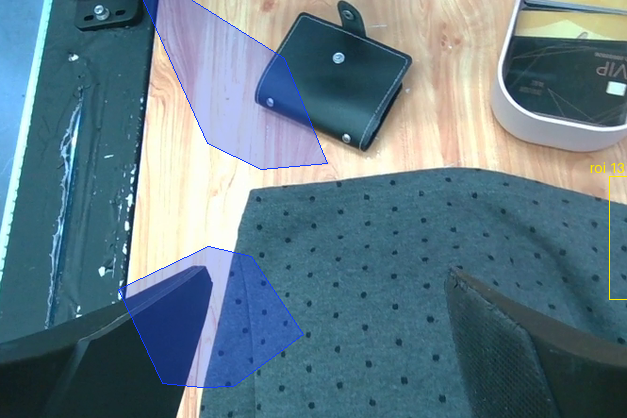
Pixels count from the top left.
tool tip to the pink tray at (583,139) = 21.9 centimetres
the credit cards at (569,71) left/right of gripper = Right
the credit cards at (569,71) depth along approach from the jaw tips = 19.1 centimetres
